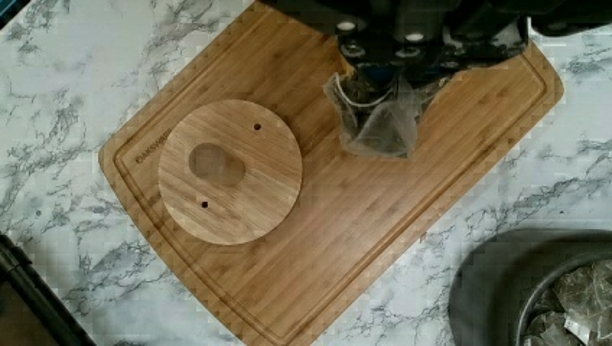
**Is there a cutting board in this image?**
Yes.

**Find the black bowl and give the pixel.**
534,287

